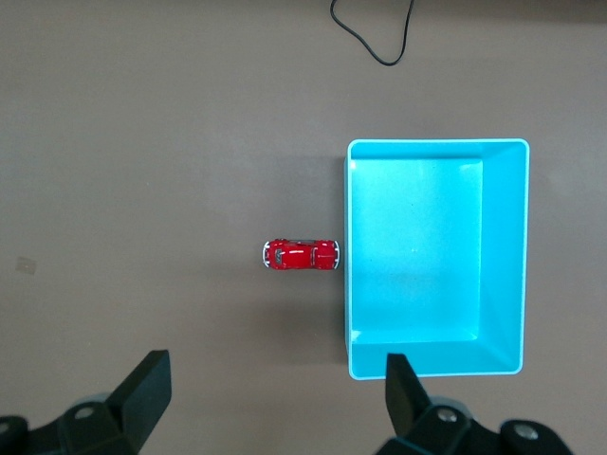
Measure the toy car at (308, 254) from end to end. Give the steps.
Actual span ~ 11.6 cm
Endpoints: (263, 254), (339, 254)
Span in the image = 339 - 263 = 76 px
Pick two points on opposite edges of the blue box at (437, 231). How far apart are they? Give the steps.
Actual span ~ 32.1 cm
Endpoints: (437, 140), (437, 374)
Span in the image = 374 - 140 = 234 px
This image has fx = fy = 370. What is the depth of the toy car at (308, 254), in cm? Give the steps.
Distance = focal length * actual span / span in the image = 370 * 11.6 / 76 = 56.5 cm
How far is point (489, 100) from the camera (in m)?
0.57
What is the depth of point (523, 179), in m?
0.49
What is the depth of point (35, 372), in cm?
57.6
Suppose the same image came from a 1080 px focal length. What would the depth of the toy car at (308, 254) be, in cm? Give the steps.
Distance = focal length * actual span / span in the image = 1080 * 11.6 / 76 = 164.8 cm
